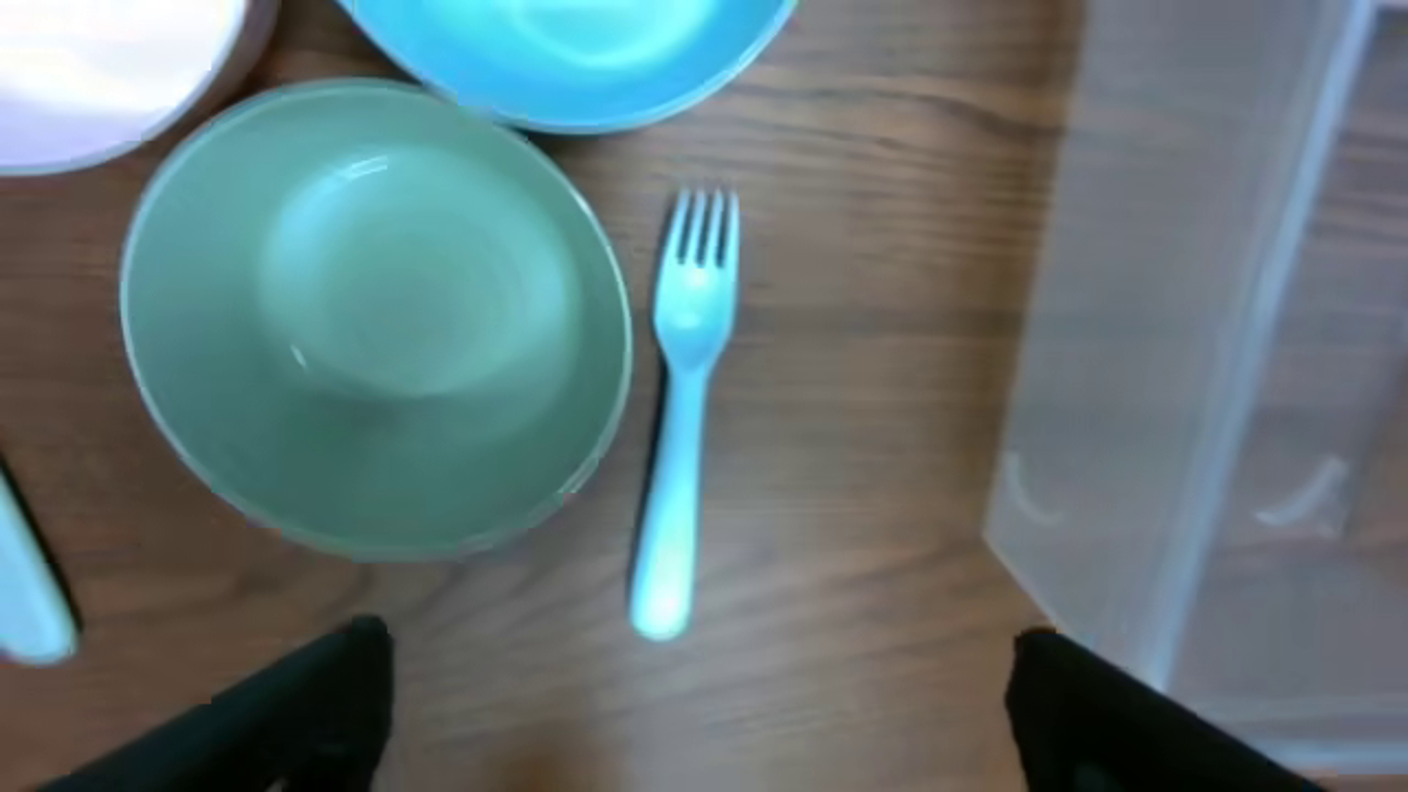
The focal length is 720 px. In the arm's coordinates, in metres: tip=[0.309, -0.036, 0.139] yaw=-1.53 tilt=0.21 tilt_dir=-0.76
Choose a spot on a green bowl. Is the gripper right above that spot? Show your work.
Green bowl: at (375, 320)
Spot straight below the gripper: (635, 365)
Offset right in the image ≈ -0.078 m
Offset up in the image ≈ 0.017 m
Image right, in the arm's axes = (cos(yaw), sin(yaw)) = (cos(-1.53), sin(-1.53)) = (0.041, -0.999)
Image up, in the arm's axes = (-sin(yaw), cos(yaw)) = (0.999, 0.041)
Move = offset right × image right + offset up × image up = -0.078 × (0.041, -0.999) + 0.017 × (0.999, 0.041) = (0.014, 0.079) m
New position = tip + move = (0.309, -0.036) + (0.014, 0.079) = (0.323, 0.043) m
Distance to move = √(0.014² + 0.079²) = 0.080 m
Lined up (within 0.02 m)? 0.080 ≥ 0.02, so no
